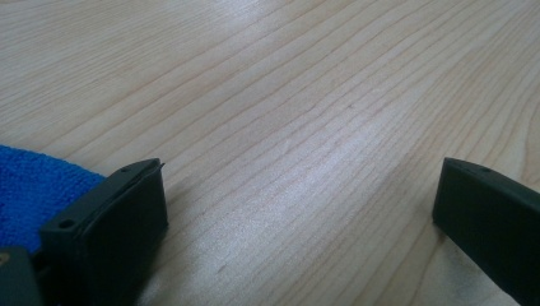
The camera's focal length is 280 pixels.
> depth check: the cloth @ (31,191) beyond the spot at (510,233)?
yep
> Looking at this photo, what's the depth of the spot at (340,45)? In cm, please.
13.2 cm
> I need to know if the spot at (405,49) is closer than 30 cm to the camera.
yep
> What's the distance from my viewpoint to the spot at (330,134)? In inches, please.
4.4 in
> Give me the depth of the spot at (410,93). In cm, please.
11.9 cm
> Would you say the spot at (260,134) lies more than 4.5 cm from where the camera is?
yep
